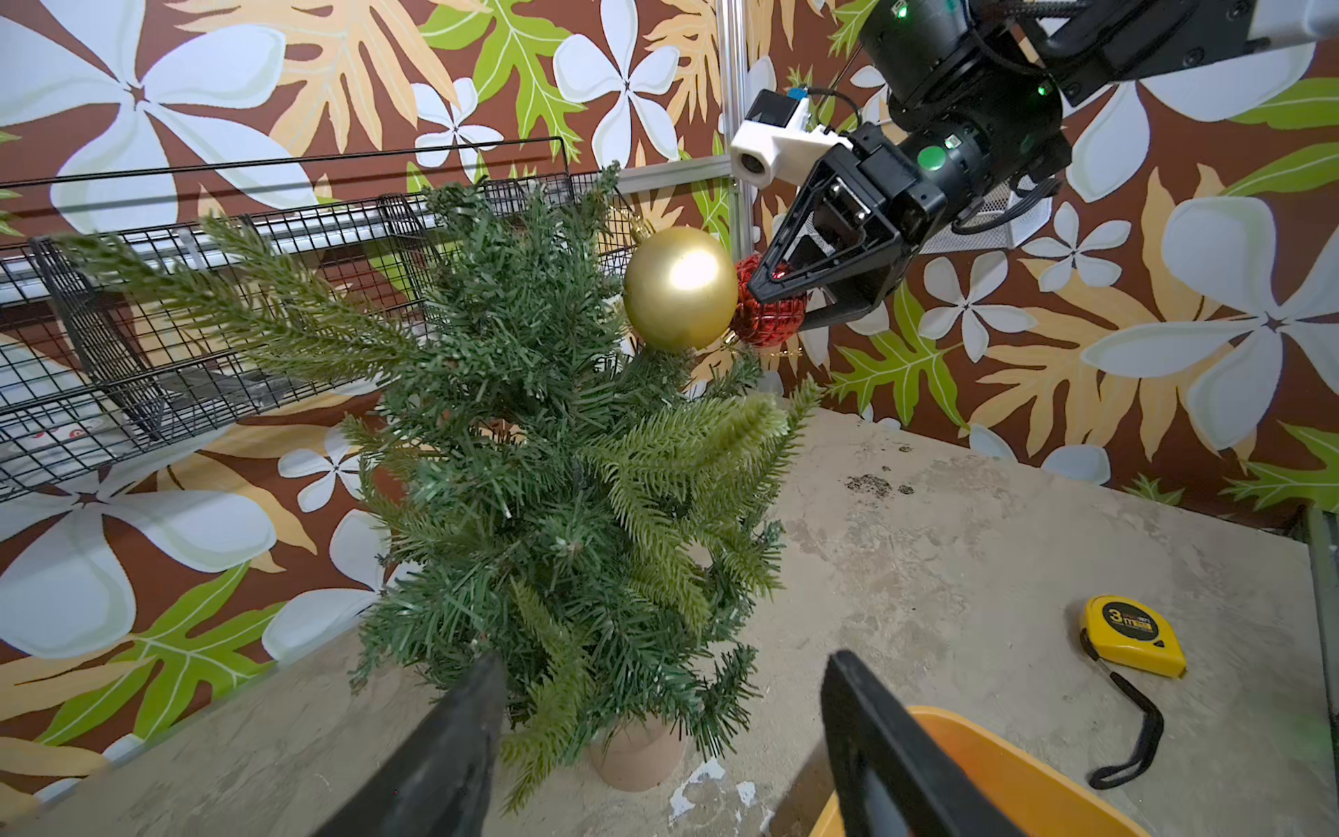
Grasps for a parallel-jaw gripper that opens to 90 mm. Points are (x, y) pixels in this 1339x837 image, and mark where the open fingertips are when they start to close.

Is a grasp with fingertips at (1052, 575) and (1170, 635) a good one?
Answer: No

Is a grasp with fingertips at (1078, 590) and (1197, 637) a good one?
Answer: No

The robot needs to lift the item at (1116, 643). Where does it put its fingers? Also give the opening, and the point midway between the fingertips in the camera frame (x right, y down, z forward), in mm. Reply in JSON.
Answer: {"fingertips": [[1068, 614], [1196, 691]], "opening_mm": 83, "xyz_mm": [383, 183, 389]}

